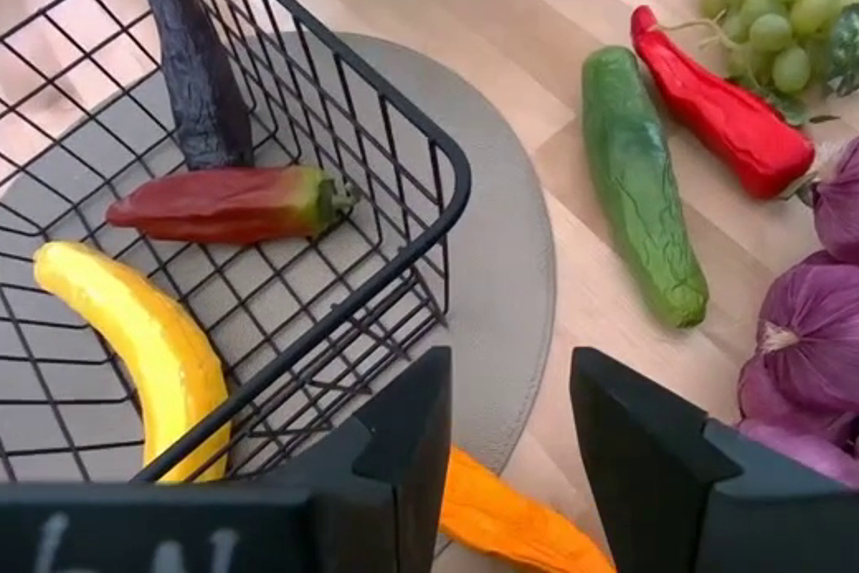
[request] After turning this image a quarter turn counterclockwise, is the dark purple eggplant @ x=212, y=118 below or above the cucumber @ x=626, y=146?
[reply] Below
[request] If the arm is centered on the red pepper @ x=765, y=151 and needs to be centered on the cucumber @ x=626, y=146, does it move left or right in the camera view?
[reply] Left
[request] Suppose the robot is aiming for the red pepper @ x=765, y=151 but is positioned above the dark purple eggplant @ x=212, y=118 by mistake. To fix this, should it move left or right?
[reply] Right
